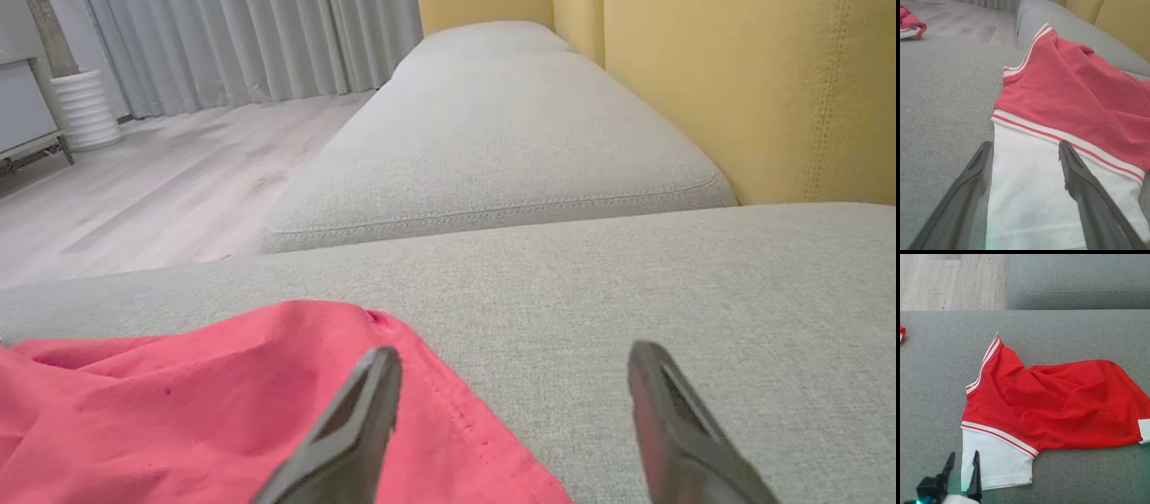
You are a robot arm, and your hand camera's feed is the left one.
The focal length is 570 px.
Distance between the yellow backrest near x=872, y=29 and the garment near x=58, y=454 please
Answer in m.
~0.618 metres
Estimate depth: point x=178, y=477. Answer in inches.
~7.6 inches
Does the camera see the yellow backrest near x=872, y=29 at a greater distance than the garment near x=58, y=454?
Yep
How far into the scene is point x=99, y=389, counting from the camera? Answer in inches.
~8.9 inches
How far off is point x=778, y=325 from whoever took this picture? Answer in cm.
~26.7 centimetres
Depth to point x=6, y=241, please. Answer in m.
~1.940 metres
